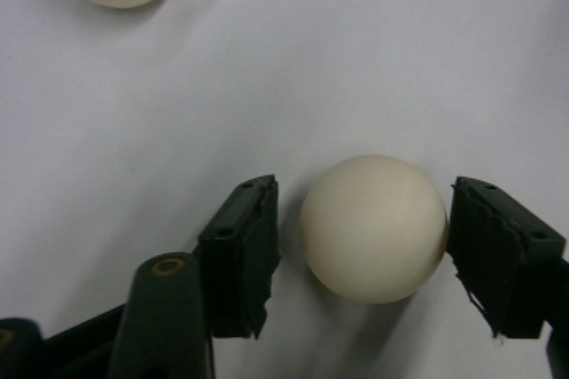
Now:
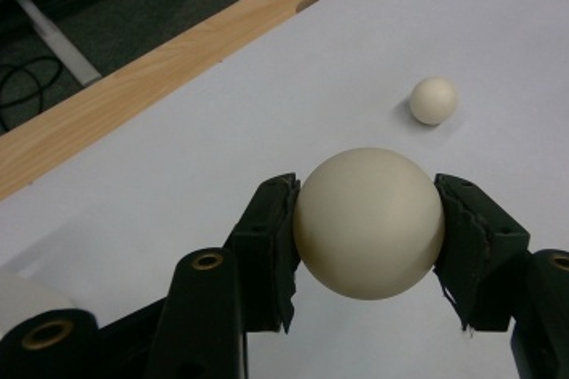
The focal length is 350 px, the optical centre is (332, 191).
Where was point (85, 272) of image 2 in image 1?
out of view
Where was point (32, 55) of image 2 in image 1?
out of view
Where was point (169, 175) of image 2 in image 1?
out of view
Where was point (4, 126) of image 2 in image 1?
out of view
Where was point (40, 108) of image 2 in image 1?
out of view
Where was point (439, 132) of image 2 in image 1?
[162, 26]
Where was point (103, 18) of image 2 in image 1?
out of view
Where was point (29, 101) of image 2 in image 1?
out of view
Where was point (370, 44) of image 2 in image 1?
out of view
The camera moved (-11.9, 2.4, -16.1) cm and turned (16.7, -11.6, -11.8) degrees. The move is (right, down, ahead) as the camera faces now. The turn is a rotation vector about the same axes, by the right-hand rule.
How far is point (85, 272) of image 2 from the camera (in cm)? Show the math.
Match in image 1: out of view, so can't triangulate
Depth ≈ 24.9 cm
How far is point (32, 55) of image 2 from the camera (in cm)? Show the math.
Match in image 1: out of view, so can't triangulate
Depth ≈ 128.5 cm
